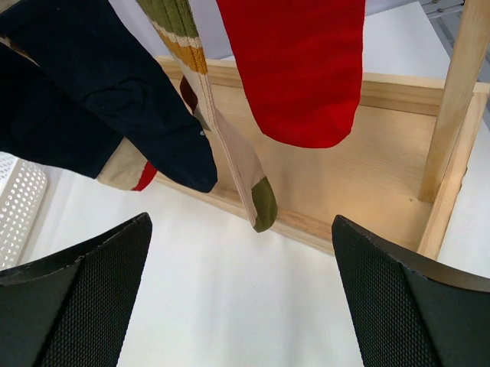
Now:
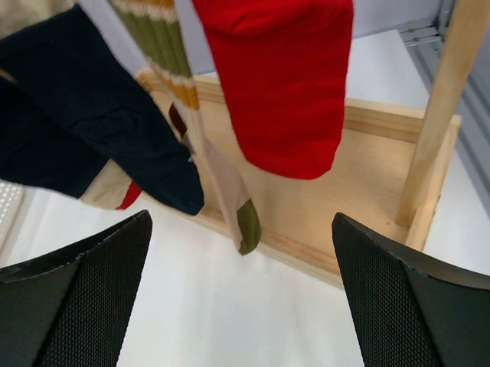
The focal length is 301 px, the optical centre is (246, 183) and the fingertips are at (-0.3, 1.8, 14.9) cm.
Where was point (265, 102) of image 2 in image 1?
[276, 64]
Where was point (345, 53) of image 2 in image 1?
[361, 2]
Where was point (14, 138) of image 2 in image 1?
[30, 116]
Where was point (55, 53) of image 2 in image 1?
[62, 20]
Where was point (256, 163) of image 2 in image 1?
[270, 133]
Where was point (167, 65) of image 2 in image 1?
[172, 26]
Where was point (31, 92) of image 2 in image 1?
[42, 65]
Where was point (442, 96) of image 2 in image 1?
[465, 49]
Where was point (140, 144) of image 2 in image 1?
[151, 116]
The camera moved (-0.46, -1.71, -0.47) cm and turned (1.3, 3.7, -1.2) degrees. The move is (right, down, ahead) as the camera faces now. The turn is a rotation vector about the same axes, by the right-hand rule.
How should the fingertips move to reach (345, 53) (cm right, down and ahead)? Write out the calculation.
Same point in image 1: (361, 2)
Lens distortion: small
With the camera's turn undone = (361, 2) rotated by (-1.3, -3.7, 1.2) degrees = (341, 17)
Shift in y = 17 − 53 = -36 px
Pixels from centre = 17 − 183 = -166 px
Depth = (focal length × move down − pixels from centre × move ahead) / shift = (301 × (-1.71) − (-166) × (-0.47)) / (-36) = (-514.71 − 78.02) / (-36) = -592.73 / (-36) = 16.5 cm
Right of the camera = (x − centre x) × depth / focal length = (345 − 246) × 16.5 / 301 = 5.4 cm
Down from the camera = (y − centre y) × depth / focal length = (53 − 183) × 16.5 / 301 = -7.1 cm
Offset = (right, down, depth) − fingertips = (5.4, -7.1, 16.5) − (-0.3, 1.8, 14.9) = (5.7, -8.9, 1.6) cm
Would closing now pinch that exact spot? no
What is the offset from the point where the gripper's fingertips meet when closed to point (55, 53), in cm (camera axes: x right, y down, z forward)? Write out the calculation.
Same point in image 1: (62, 20)
Lens distortion: small
With the camera's turn undone = (62, 20) rotated by (-1.3, -3.7, 1.2) degrees = (40, 18)
Shift in y = 18 − 53 = -35 px
Pixels from centre = 18 − 183 = -165 px
Depth = (focal length × move down − pixels from centre × move ahead) / shift = (301 × (-1.71) − (-165) × (-0.47)) / (-35) = (-514.71 − 77.55) / (-35) = -592.26 / (-35) = 16.9 cm
Right of the camera ≈ -10.9 cm
Down from the camera ≈ -7.4 cm
Offset = (right, down, depth) − fingertips = (-10.9, -7.4, 16.9) − (-0.3, 1.8, 14.9) = (-10.6, -9.2, 2.0) cm
Would closing now pinch that exact spot? no
